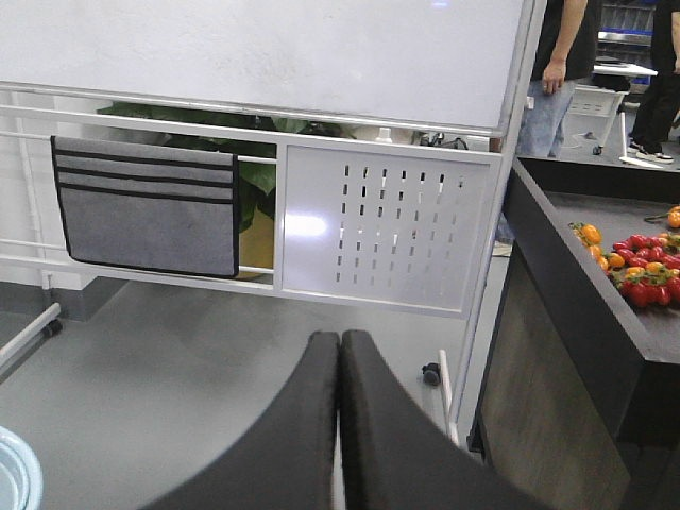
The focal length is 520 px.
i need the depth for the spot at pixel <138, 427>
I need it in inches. 52.1 inches, roughly.
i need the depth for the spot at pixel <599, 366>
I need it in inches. 22.7 inches, roughly.
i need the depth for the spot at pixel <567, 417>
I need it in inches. 30.5 inches, roughly.
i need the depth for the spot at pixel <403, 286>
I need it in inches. 45.8 inches, roughly.
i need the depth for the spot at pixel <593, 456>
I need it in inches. 26.8 inches, roughly.
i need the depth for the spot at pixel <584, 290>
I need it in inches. 25.2 inches, roughly.
